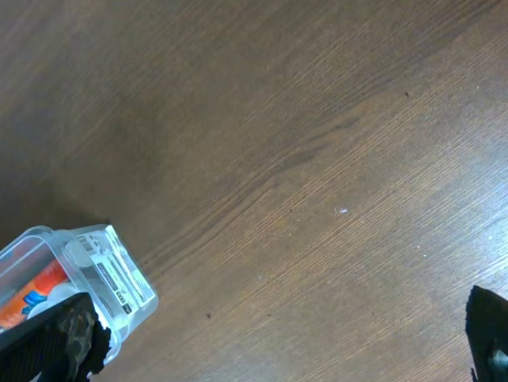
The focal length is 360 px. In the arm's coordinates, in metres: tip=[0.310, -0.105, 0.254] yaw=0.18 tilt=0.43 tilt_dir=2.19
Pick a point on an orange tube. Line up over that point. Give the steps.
Orange tube: at (32, 294)
Where the gripper would land: (320, 206)
Gap right in the picture ~ -0.302 m
Gap up in the picture ~ -0.099 m
Picture right, in the arm's axes = (cos(yaw), sin(yaw)) = (cos(0.18), sin(0.18)) = (0.984, 0.179)
Picture up, in the arm's axes = (-sin(yaw), cos(yaw)) = (-0.179, 0.984)
Move = gap right * picture right + gap up * picture up = -0.302 * (0.984, 0.179) + (-0.099) * (-0.179, 0.984) = (-0.279, -0.151) m
New position = tip + move = (0.310, -0.105) + (-0.279, -0.151) = (0.031, -0.256) m
Length of the move = sqrt((-0.279)**2 + (-0.151)**2) = 0.317 m
Lined up already (within 0.02 m)? 0.317 >= 0.02, so no
